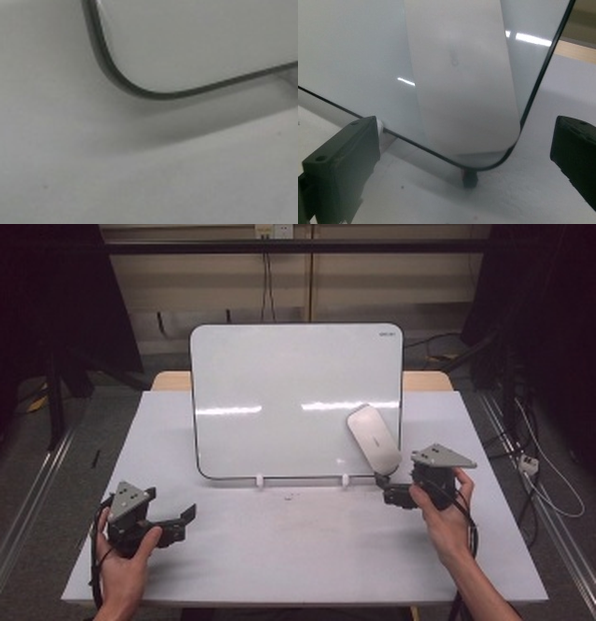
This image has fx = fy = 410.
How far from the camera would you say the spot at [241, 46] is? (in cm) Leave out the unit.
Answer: 20.5
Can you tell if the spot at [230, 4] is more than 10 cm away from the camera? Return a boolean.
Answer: true
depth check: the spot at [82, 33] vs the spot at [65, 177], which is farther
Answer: spot at [82, 33]
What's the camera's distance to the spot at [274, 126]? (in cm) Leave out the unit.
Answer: 22.5
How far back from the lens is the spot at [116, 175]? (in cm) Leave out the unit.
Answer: 19.1
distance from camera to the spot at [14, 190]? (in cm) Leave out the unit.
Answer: 17.9
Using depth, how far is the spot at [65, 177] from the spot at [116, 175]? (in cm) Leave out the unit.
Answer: 2.4
